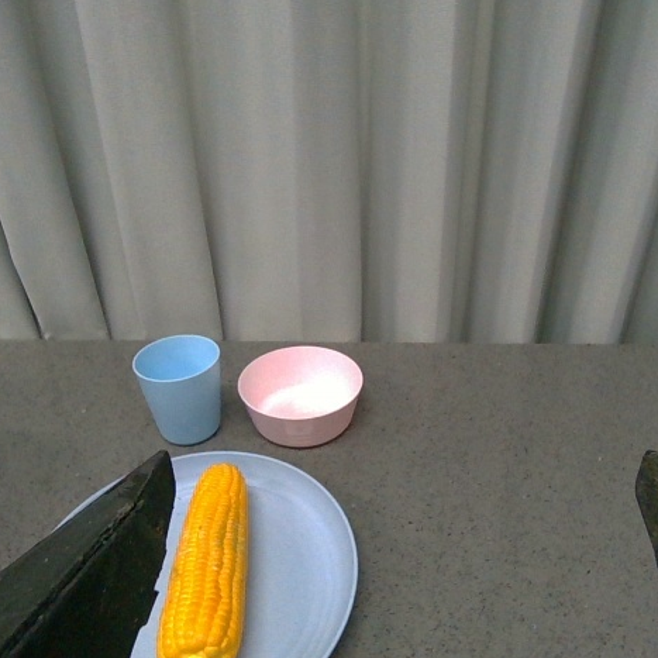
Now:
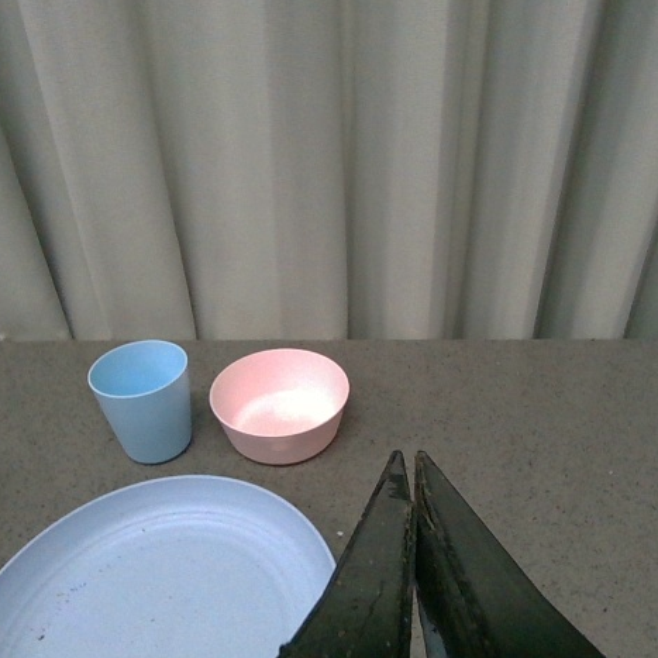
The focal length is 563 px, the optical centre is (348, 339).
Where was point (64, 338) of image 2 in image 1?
[103, 338]
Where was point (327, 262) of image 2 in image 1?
[344, 270]
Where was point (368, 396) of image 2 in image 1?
[379, 391]
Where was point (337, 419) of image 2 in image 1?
[351, 407]
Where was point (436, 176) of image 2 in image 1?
[443, 192]
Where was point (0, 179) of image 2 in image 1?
[55, 193]
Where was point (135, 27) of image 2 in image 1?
[179, 61]
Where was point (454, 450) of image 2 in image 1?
[457, 437]
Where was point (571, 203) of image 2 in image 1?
[567, 218]
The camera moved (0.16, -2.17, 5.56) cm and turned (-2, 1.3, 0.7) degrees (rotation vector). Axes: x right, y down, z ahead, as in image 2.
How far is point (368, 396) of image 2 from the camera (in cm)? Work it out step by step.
Match in image 1: (379, 391)
Lens distortion: small
With the camera's turn undone = (379, 391) rotated by (2, -1.3, -0.7) degrees = (367, 371)
Parallax in y = 371 - 396 = -25 px
Pixels from centre = 371 - 339 = 32 px
Depth = (focal length * move down - pixels from centre * move ahead) / parallax = (563 * (-2.17) - 32 * 5.56) / (-25) = (-1221.71 - 177.92) / (-25) = -1399.63 / (-25) = 56.0 cm
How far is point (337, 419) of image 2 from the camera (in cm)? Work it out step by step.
Match in image 1: (351, 407)
Lens distortion: small
With the camera's turn undone = (351, 407) rotated by (2, -1.3, -0.7) degrees = (339, 387)
Parallax in y = 387 - 419 = -32 px
Pixels from centre = 387 - 339 = 48 px
Depth = (focal length * move down - pixels from centre * move ahead) / parallax = (563 * (-2.17) - 48 * 5.56) / (-32) = (-1221.71 - 266.88) / (-32) = -1488.59 / (-32) = 46.5 cm
